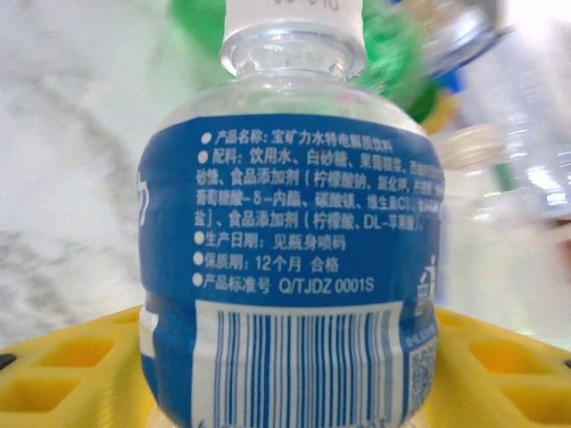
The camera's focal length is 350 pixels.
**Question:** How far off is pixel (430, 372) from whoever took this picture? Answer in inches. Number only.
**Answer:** 2.6

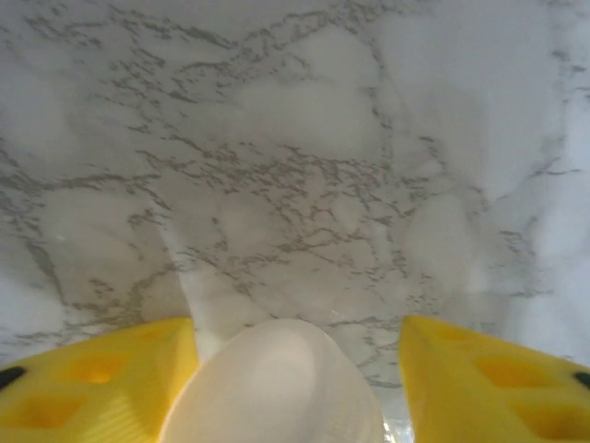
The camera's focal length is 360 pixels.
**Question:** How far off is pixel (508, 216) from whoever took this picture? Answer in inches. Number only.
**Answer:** 4.0

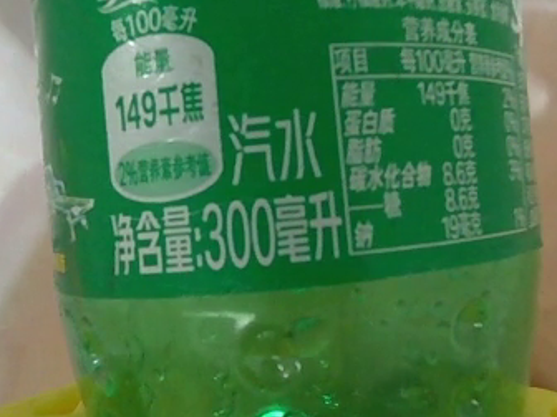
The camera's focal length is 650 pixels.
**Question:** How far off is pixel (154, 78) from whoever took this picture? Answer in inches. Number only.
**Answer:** 2.5

